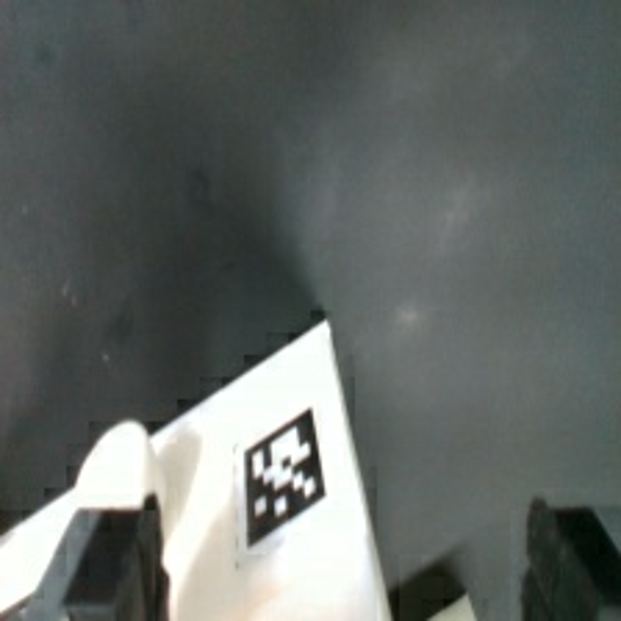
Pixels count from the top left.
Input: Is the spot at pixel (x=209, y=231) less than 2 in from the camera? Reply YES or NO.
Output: NO
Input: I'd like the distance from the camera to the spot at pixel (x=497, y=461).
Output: 6.7 in
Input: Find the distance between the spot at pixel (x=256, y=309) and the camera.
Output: 5.3 in
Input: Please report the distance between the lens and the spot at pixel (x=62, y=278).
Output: 4.8 in
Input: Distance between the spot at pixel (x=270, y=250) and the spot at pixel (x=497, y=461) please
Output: 4.0 in
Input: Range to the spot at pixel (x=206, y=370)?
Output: 5.4 in
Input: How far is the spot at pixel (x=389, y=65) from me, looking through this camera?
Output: 4.7 in
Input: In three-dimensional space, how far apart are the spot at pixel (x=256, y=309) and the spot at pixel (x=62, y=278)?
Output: 2.1 in
